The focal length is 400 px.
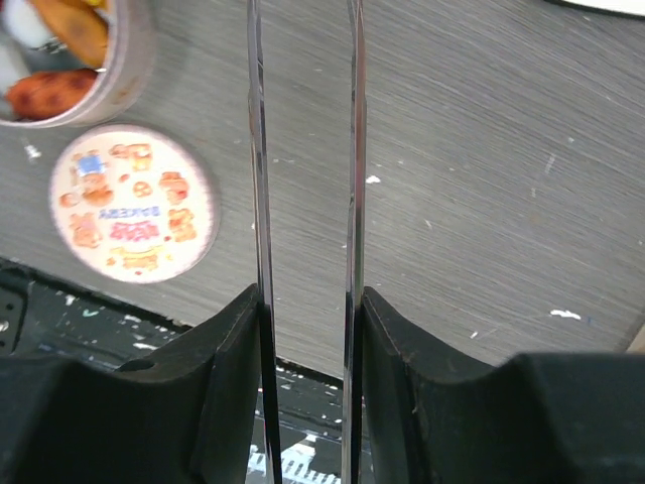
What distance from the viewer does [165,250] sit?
333 millimetres

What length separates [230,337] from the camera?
0.094 metres

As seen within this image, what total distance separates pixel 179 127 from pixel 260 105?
68 mm

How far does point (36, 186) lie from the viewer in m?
0.327

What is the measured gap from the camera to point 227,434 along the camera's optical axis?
0.084 metres

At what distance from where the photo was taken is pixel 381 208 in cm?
34.4

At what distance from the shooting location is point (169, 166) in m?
0.313

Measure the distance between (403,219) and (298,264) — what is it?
0.101 metres

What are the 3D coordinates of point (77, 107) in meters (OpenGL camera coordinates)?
(-0.153, 0.089, -0.249)

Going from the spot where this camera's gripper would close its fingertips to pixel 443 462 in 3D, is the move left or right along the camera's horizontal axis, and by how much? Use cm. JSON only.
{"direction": "right", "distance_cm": 2.1}

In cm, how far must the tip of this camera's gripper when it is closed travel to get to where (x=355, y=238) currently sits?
20.3

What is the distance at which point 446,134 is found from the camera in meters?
0.327

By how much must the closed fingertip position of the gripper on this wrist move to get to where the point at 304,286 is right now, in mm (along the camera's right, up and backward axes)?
(-9, -19, -214)

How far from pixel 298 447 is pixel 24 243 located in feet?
1.074

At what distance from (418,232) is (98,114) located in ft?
0.887

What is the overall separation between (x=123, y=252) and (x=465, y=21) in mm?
331

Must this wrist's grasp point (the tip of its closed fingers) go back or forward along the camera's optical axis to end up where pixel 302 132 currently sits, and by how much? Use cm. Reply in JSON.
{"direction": "forward", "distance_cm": 17.3}

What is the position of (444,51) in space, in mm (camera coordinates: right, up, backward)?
(100, 152, -308)

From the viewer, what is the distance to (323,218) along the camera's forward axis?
0.345 meters

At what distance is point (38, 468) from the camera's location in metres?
0.033

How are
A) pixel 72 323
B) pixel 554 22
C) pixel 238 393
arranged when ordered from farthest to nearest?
1. pixel 72 323
2. pixel 554 22
3. pixel 238 393

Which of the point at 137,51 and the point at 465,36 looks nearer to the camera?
the point at 137,51

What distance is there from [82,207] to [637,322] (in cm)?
52.4

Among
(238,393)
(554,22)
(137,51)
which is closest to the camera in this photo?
(238,393)

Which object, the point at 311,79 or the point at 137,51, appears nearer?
the point at 137,51

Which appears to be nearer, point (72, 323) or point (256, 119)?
point (256, 119)

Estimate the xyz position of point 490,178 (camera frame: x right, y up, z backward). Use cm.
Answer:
(14.9, 5.8, -34.0)
